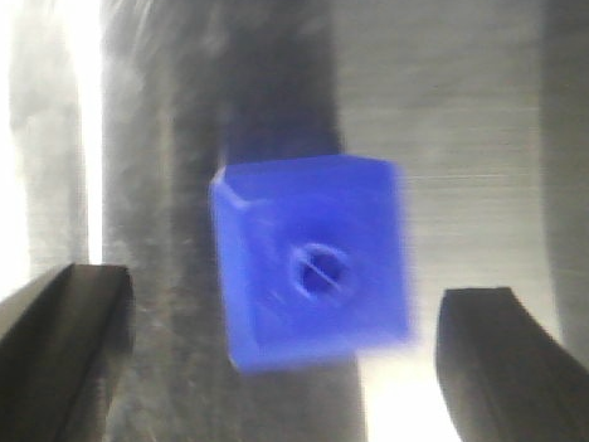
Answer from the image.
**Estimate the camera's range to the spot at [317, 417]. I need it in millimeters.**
Approximately 208mm

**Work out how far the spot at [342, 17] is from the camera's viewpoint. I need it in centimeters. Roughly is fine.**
Approximately 19cm

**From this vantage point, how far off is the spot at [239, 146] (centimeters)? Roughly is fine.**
Approximately 19cm

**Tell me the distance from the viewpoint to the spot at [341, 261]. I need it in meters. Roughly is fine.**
Approximately 0.13m

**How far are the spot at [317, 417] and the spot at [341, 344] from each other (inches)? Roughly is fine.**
Approximately 3in

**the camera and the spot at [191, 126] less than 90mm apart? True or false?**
False

